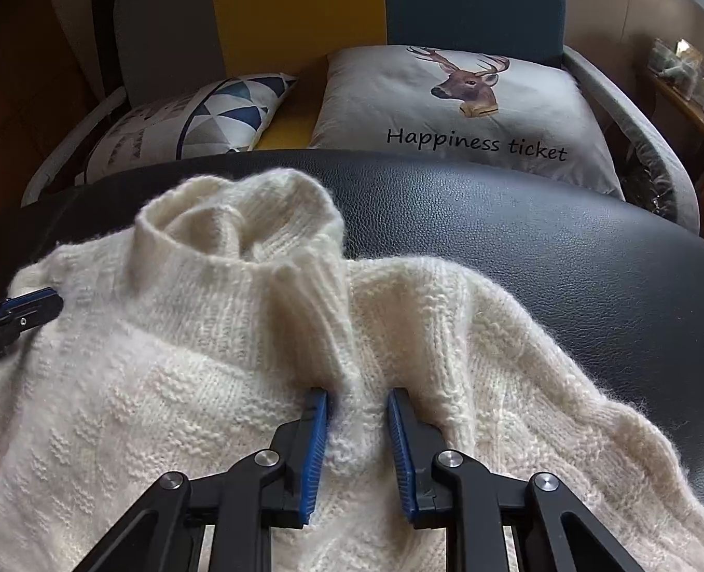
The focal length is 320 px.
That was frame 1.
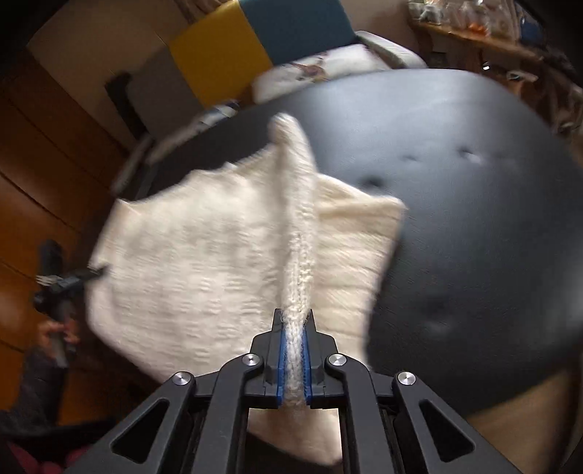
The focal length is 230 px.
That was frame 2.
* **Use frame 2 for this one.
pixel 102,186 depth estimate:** 1.076m.
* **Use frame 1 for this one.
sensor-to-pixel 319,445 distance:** 0.091m.
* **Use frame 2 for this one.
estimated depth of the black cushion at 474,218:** 0.144m.
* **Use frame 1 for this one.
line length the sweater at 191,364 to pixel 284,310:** 0.048m.
